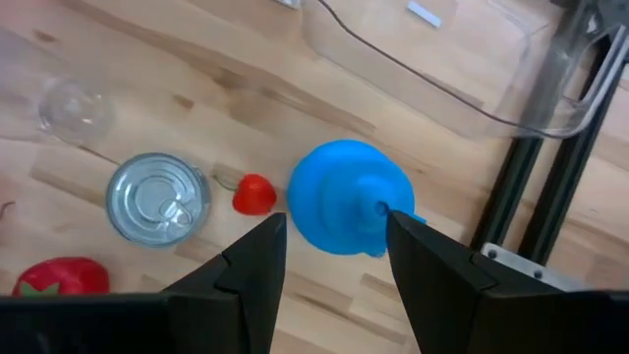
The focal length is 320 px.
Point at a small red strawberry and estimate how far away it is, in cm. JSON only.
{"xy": [254, 201], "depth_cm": 29.4}
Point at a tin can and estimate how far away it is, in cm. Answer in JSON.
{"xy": [158, 188], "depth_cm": 28.4}
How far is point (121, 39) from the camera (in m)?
0.313
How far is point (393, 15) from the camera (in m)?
0.338
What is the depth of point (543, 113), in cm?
34.5
